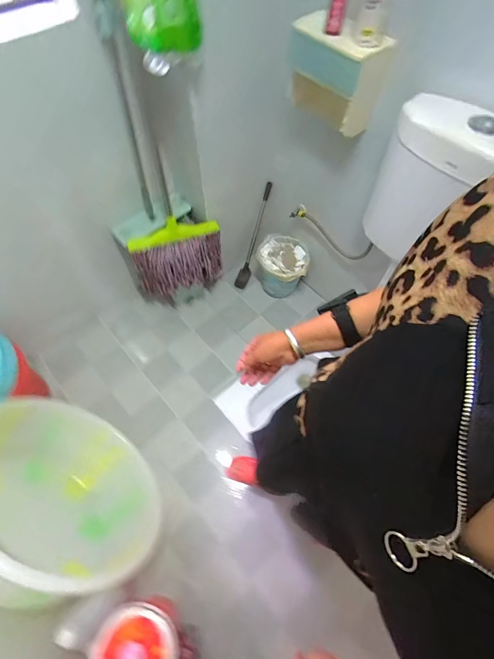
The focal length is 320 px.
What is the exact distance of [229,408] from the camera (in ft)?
4.724

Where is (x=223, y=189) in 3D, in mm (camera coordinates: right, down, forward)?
(-123, -741, 1711)

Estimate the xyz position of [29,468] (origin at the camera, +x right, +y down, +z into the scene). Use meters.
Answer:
(-0.762, 0.485, 1.133)

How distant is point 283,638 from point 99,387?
117.4 cm

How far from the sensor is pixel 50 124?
112.1 cm

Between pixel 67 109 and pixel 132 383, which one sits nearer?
pixel 67 109

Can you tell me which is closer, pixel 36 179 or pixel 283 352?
pixel 283 352

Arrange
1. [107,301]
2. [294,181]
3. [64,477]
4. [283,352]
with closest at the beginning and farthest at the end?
[283,352] < [64,477] < [294,181] < [107,301]

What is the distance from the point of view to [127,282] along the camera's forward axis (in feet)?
5.177

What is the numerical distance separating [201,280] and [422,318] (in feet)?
4.444

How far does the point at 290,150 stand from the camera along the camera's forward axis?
4.152 feet

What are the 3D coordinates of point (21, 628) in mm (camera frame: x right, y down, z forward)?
(-559, 739, 802)

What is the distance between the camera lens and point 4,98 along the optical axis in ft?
3.433

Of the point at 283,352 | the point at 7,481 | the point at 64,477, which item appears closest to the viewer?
the point at 283,352

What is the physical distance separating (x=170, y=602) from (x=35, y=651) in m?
0.402

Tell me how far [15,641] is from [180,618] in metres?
0.473

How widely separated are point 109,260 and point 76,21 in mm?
824

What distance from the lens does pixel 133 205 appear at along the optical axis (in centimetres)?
136.5

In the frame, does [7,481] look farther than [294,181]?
No

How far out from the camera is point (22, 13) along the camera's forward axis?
2.950ft

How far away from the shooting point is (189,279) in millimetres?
1453

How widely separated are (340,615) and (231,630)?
0.360 metres

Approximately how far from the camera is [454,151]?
72.9cm
